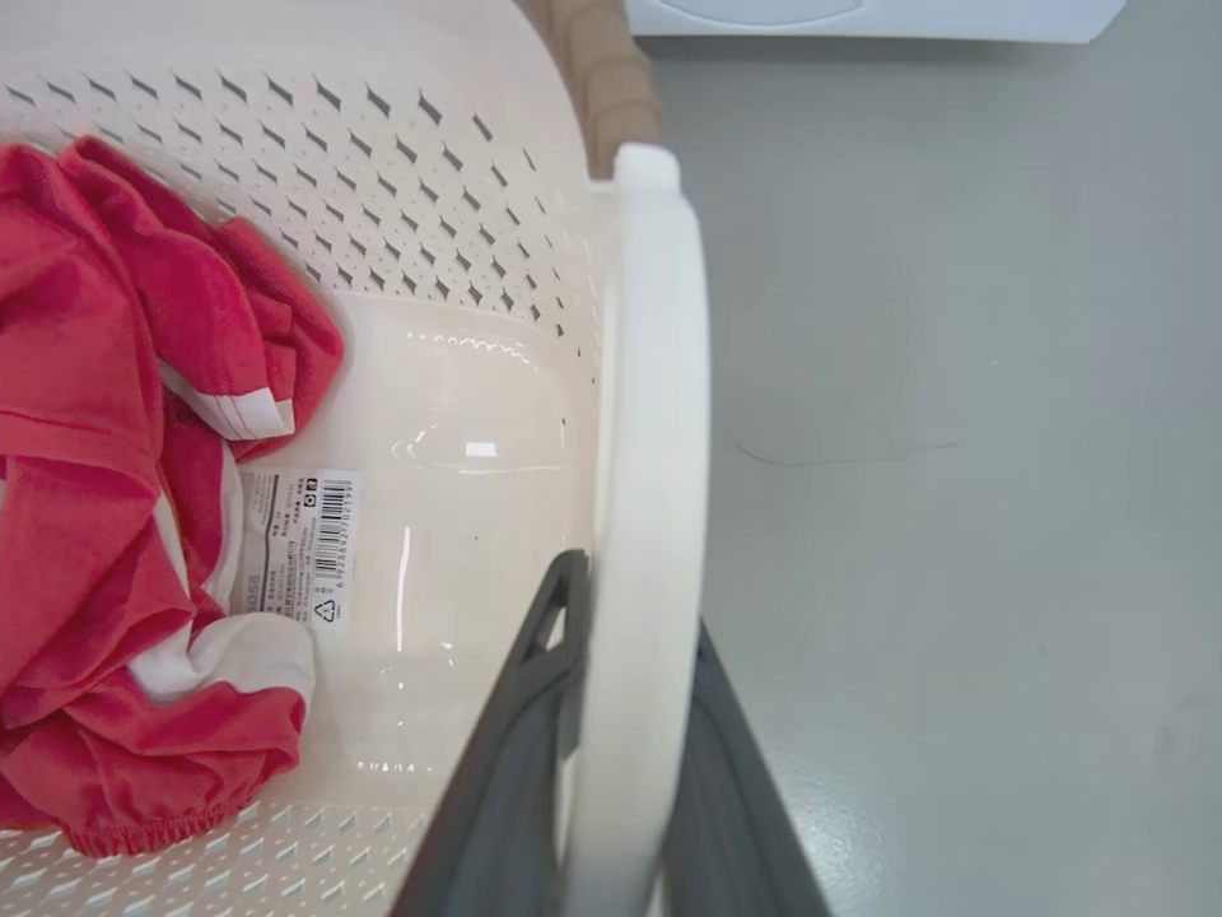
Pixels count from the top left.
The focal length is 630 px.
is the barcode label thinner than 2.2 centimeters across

No.

